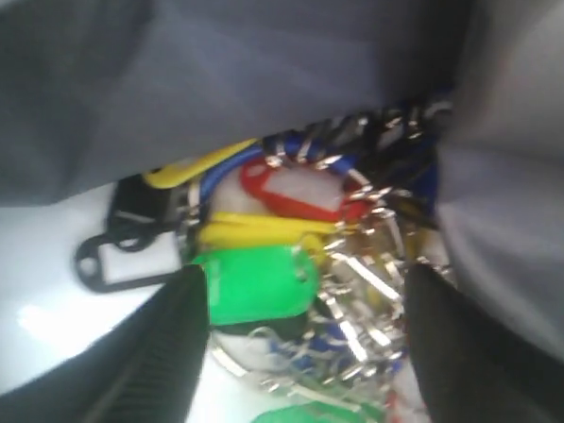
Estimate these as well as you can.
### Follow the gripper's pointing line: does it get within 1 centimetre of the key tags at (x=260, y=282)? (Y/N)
N

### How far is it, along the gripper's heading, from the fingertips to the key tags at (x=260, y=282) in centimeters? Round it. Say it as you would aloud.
Three centimetres

